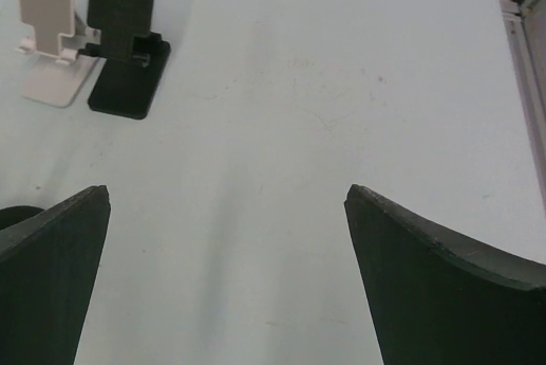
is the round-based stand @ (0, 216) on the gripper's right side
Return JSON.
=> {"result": false}
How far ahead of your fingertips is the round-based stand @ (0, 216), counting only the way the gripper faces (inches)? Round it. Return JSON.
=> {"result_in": 5}
